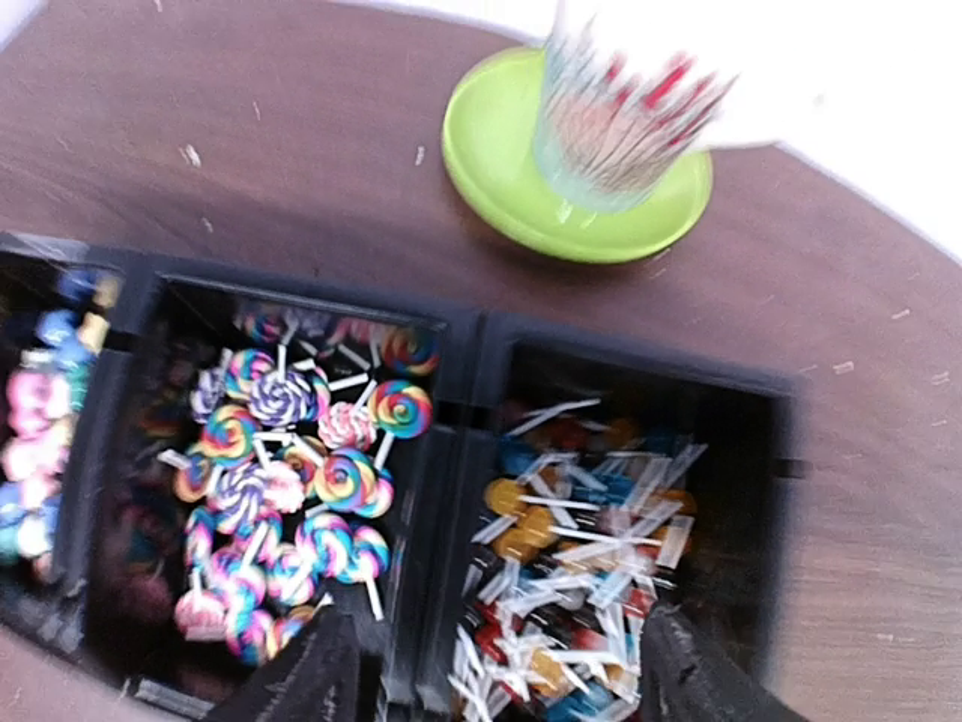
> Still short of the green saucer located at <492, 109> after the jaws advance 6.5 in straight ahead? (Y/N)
Y.
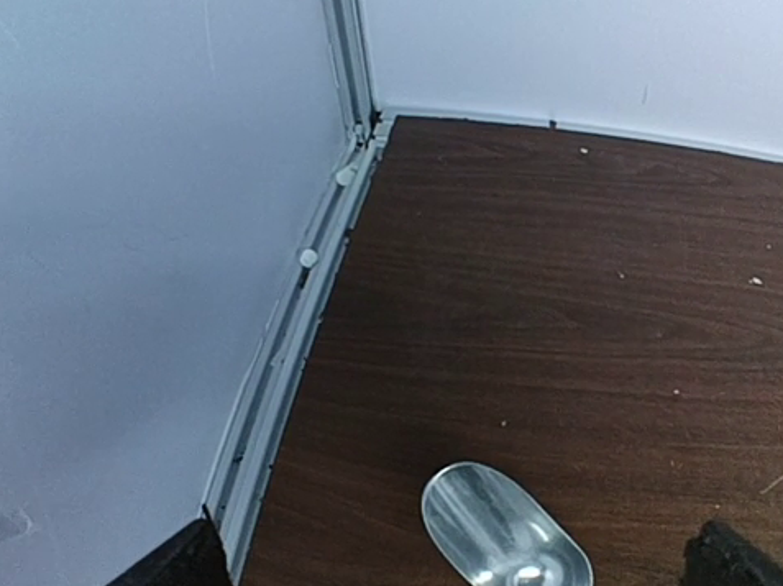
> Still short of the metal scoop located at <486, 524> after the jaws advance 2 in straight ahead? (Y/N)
Y.
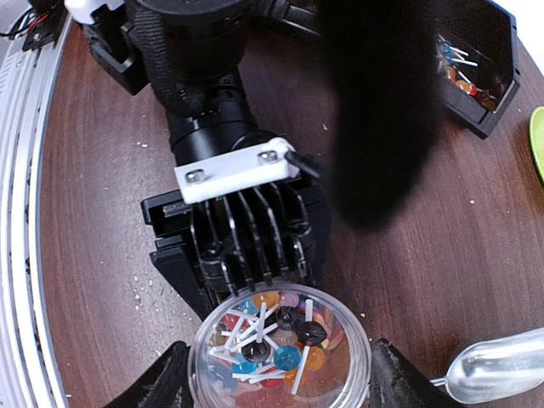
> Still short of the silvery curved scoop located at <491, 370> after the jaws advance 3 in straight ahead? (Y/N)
N.
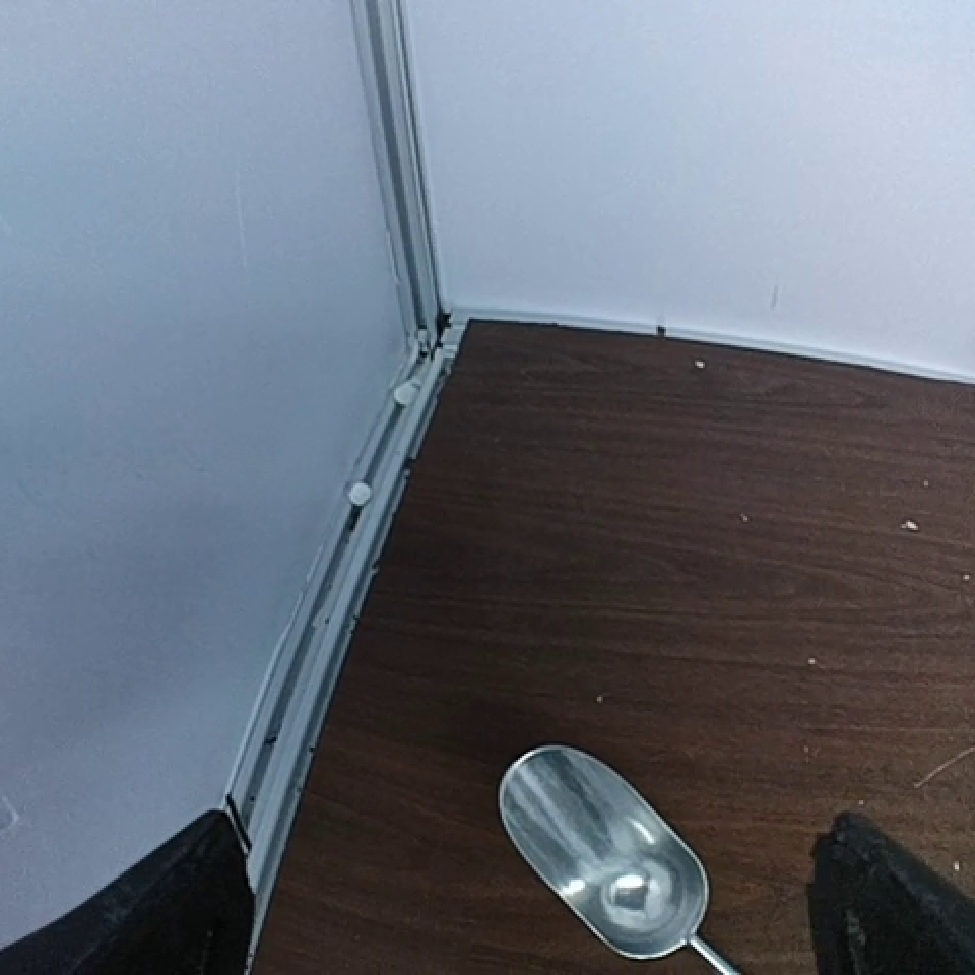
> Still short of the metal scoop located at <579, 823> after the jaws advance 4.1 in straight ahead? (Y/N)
Y.
